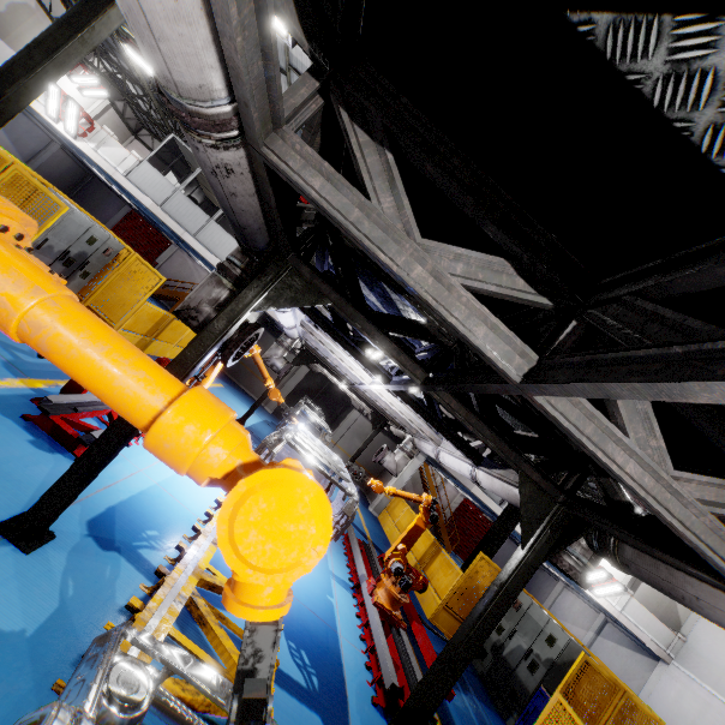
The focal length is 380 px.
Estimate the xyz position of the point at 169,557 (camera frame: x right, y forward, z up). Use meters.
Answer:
(-2.29, 4.58, -2.32)

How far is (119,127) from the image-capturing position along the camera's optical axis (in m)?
27.8

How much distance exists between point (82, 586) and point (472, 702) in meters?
7.90

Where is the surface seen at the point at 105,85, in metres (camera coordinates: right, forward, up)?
(-16.64, 24.85, 17.89)

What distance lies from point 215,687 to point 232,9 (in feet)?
10.6

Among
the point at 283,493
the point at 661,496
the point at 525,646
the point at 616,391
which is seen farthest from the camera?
the point at 525,646

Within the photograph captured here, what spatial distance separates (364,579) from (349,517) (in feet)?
9.59

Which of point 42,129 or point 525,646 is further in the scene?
point 42,129

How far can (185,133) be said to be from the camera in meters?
2.17

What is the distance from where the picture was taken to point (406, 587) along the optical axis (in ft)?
23.6

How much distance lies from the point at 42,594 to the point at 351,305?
142 inches

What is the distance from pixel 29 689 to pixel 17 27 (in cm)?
2930

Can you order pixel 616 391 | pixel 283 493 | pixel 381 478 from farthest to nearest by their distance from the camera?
pixel 381 478
pixel 616 391
pixel 283 493

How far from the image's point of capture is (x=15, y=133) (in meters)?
22.6

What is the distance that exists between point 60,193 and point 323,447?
7641 mm

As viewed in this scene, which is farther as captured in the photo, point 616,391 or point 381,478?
point 381,478

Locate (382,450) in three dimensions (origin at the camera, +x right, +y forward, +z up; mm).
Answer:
(566, 10873, -2497)

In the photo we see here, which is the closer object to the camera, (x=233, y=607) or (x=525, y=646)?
(x=233, y=607)

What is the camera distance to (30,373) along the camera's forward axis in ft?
19.1

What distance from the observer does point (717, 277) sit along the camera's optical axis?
152 centimetres

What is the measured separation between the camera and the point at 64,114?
56.7 feet

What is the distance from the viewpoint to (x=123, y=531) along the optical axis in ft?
14.4

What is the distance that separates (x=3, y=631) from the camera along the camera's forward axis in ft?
8.67
